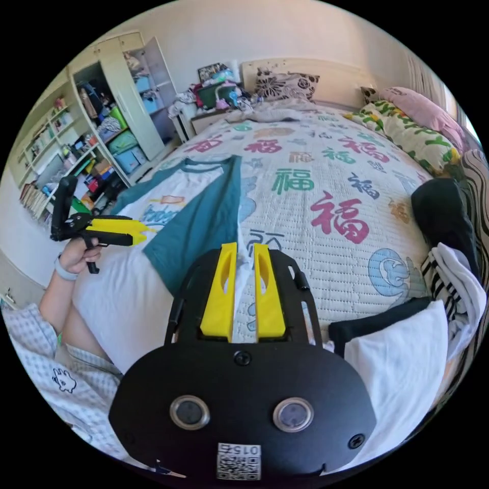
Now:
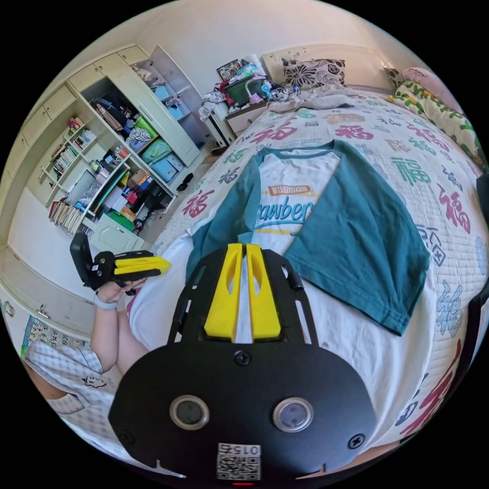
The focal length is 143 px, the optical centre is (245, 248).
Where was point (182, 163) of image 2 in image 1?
[145, 157]
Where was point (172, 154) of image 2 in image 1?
[137, 146]
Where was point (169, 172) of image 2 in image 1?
[131, 164]
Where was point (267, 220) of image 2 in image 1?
[150, 222]
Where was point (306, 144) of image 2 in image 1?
[213, 158]
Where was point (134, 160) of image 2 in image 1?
[101, 149]
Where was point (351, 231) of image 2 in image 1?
[189, 232]
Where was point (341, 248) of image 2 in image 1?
[176, 245]
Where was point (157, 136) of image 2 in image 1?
[126, 127]
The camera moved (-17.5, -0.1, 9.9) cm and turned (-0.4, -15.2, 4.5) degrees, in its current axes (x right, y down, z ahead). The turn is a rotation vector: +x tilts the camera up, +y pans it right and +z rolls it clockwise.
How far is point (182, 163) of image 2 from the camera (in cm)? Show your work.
In image 1: (145, 157)
Lens distortion: too large to triangulate
Depth by eye ≈ 171.1 cm
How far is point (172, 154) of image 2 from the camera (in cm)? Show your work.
In image 1: (137, 146)
Lens distortion: too large to triangulate
Depth by eye ≈ 153.3 cm
